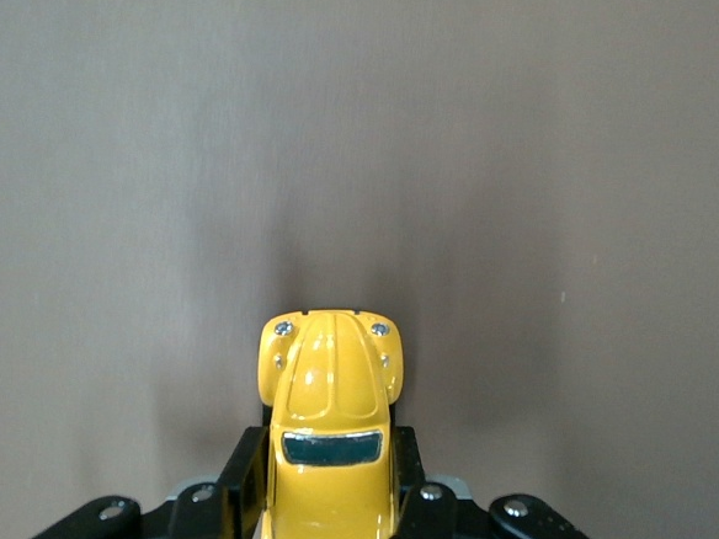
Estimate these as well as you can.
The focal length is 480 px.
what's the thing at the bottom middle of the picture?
a yellow toy car
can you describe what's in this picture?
a gripper with black fingers is holding something shiny and yellow, a little toy car with rounded front fenders and a dark windshield. behind it is a plain grey surface with soft shadows and a couple of tiny specks.
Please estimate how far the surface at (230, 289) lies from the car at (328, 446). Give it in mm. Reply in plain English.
~65 mm
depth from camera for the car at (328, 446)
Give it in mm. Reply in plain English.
It's about 128 mm away.
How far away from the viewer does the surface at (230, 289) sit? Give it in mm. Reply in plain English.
Its depth is about 165 mm.
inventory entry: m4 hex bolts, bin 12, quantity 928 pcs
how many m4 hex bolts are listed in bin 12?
the entry lists 928 pcs.
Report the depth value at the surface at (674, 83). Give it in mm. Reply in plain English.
Somewhere near 178 mm.
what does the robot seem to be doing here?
holding a toy car
